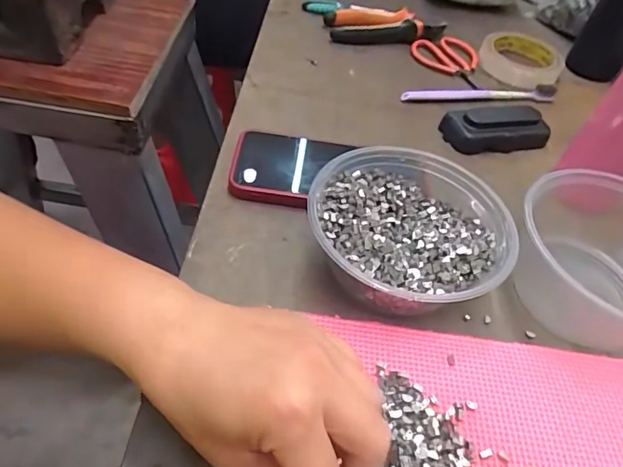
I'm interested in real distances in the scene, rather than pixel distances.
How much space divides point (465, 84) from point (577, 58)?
20.0 cm

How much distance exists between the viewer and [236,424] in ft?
0.605

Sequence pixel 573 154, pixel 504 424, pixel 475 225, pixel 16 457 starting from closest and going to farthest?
pixel 504 424, pixel 475 225, pixel 573 154, pixel 16 457

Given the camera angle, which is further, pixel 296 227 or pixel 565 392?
pixel 296 227

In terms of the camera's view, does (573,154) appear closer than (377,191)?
No

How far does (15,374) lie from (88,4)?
2.433ft

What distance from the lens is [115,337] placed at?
0.672 feet

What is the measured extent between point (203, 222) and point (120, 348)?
0.538 feet

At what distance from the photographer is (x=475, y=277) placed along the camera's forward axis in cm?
30.0

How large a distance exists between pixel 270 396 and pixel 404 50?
0.512 meters

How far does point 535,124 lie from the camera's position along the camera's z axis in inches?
18.81

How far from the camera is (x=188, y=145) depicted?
32.68 inches

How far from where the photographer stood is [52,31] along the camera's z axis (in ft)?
1.580

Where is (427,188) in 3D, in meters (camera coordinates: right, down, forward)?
(0.089, -0.035, 0.365)

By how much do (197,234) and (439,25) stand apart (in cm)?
44.2

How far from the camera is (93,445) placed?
88.2 cm

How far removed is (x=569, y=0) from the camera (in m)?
0.665

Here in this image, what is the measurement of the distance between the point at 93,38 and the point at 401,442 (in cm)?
57.7

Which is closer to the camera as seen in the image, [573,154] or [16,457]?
[573,154]

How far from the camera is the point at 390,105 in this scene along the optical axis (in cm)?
50.7

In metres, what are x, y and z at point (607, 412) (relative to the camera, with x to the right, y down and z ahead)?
(0.180, 0.109, 0.286)

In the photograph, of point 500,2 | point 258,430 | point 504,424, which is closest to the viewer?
point 258,430

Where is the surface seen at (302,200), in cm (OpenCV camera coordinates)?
(-0.7, -2.6, 37.9)
